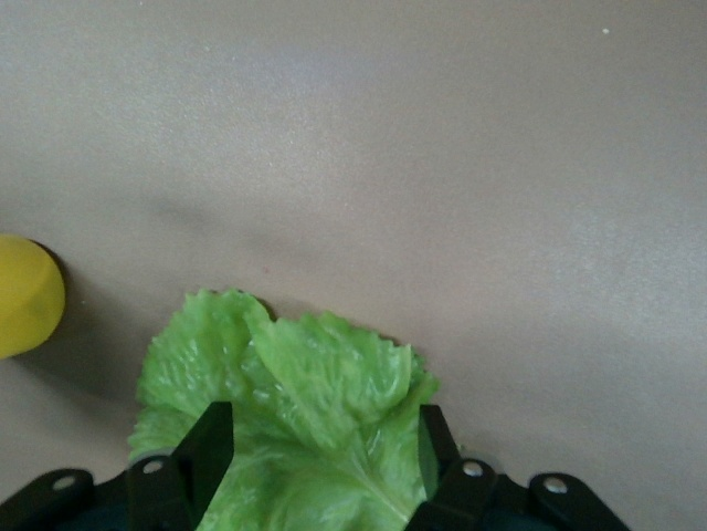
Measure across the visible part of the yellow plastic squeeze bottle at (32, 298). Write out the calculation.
Physical span ~ 3.9 cm
Opposite edges: (32, 242), (32, 347)
Apparent span = 347 - 242 = 105 px
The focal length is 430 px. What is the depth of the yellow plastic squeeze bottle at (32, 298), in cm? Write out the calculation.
Distance = focal length * physical span / apparent span = 430 * 3.9 / 105 = 16.0 cm
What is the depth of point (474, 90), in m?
0.154
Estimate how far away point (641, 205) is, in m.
0.153
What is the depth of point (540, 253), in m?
0.156
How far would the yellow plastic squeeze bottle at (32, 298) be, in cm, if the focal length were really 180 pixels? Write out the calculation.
Distance = focal length * physical span / apparent span = 180 * 3.9 / 105 = 6.7 cm
